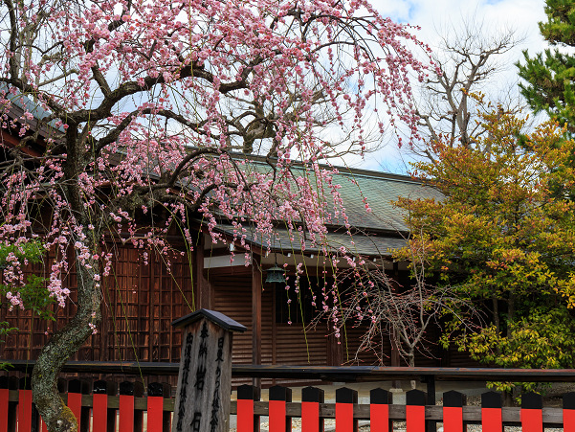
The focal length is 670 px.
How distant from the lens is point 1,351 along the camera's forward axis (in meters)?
9.11

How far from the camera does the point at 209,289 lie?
11.8 m

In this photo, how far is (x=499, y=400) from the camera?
3.93 metres

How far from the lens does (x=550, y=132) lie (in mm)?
11597

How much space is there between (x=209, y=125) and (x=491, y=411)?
2515 mm

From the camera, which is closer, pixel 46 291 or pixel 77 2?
pixel 77 2

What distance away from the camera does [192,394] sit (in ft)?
11.9

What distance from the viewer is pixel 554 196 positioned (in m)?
12.9

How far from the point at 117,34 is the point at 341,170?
44.8 feet

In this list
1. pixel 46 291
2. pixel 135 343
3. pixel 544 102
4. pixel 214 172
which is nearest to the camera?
pixel 46 291

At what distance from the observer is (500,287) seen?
472 inches

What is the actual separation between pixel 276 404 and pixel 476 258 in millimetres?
8205

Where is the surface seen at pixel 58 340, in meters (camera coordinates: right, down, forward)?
(-1.52, 0.83, 4.42)

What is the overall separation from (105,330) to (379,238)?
5.86m

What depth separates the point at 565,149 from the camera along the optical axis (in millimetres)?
11949

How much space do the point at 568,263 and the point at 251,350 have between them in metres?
5.89

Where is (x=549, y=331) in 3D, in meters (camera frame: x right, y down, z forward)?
(4.36, 1.93, 11.42)

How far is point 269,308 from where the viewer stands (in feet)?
43.7

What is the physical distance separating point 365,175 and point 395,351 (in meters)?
6.25

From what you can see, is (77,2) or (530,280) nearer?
(77,2)

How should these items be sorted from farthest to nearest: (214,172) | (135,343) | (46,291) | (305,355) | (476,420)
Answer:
(305,355), (135,343), (214,172), (46,291), (476,420)

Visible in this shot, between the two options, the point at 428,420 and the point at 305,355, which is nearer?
the point at 428,420

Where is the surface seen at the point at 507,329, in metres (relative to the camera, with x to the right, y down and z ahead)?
(3.91, 2.01, 12.17)
